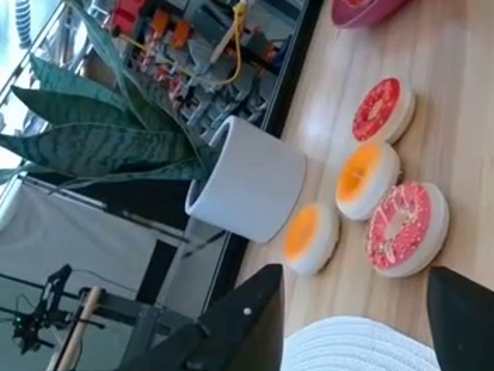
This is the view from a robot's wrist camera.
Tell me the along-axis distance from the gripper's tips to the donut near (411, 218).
The donut near (411, 218): 99 millimetres.

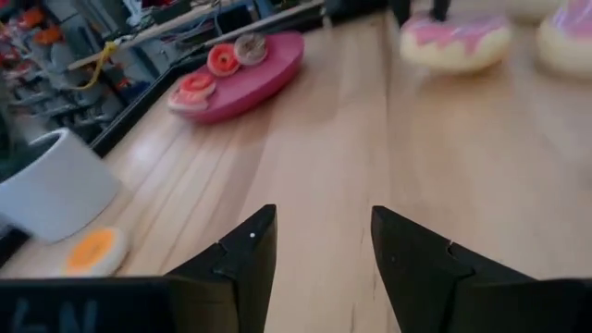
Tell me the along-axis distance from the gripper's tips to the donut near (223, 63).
The donut near (223, 63): 381 millimetres.

